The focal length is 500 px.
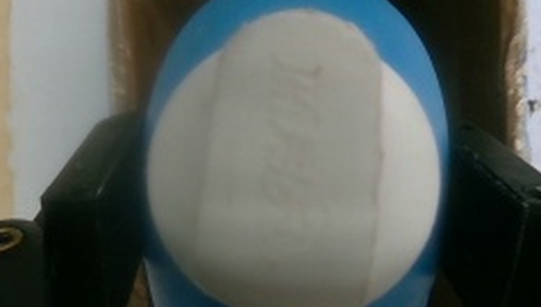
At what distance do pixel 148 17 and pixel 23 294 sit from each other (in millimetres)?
98

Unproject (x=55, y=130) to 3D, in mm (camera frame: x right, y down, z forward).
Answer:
(-136, -14, 301)

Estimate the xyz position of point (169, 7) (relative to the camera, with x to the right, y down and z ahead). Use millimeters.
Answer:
(-33, -47, 156)

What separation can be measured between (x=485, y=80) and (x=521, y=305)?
0.216 ft

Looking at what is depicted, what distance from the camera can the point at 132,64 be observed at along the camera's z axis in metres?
0.126

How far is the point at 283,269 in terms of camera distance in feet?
0.226

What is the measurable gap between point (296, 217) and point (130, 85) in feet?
0.243

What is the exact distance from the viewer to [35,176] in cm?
30.3

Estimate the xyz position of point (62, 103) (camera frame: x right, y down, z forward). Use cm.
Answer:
(-13.1, -3.1, 30.0)

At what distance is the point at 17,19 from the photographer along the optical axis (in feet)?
0.995

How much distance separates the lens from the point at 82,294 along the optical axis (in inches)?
2.95

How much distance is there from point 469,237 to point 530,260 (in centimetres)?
1.2

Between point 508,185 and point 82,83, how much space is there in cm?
27.3

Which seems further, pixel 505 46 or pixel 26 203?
pixel 26 203

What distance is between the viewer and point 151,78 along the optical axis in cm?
13.7

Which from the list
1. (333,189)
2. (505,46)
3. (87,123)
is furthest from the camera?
(87,123)

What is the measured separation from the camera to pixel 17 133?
30.5 cm

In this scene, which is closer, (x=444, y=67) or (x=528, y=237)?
(x=528, y=237)

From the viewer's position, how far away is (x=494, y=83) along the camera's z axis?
12.4cm

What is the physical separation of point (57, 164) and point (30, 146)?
23 mm

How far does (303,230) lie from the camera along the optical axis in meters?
0.068

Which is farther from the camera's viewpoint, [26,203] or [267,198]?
[26,203]

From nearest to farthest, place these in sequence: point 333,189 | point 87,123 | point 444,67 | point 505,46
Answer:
point 333,189, point 505,46, point 444,67, point 87,123
